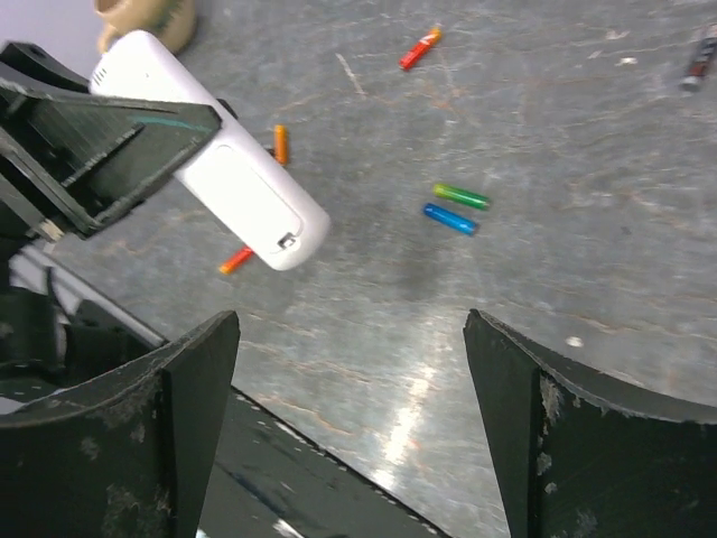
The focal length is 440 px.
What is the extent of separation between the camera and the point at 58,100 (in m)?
0.199

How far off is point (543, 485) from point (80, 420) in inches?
3.45

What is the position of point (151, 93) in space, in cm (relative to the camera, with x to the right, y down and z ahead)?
(-10.1, -8.6, 21.3)

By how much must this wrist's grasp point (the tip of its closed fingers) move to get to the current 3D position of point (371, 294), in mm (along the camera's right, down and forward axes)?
(14, 2, 206)

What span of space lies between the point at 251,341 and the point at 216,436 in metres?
0.278

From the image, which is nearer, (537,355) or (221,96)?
(537,355)

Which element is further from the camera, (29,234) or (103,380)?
(29,234)

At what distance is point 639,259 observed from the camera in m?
0.276

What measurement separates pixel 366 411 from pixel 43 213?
0.799ft

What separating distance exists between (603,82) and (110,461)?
14.36 inches

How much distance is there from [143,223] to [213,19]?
27.2 cm

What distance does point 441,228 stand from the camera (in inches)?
13.43

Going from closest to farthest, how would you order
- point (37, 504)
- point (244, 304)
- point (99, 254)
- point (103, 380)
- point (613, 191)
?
point (37, 504) < point (103, 380) < point (613, 191) < point (244, 304) < point (99, 254)

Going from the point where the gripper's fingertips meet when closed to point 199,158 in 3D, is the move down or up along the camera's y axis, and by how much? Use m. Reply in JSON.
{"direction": "up", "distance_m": 0.075}

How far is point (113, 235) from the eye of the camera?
532mm

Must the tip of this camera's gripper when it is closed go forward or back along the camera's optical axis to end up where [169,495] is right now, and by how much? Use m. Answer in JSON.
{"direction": "back", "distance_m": 0.055}

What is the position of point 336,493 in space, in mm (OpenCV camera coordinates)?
(-15, 168, 327)

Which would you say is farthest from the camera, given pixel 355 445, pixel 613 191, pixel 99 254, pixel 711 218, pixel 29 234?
pixel 99 254

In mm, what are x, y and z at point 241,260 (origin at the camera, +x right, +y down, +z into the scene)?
(-110, -9, 420)

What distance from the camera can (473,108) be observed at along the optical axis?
0.353 metres

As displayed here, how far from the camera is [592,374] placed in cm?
9.2

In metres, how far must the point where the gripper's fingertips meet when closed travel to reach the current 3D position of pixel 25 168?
0.174

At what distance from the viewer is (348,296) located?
364mm

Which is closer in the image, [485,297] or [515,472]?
[515,472]

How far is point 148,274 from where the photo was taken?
48.6 centimetres

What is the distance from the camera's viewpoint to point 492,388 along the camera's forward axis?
0.122 m

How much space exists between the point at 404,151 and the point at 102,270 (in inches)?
15.51
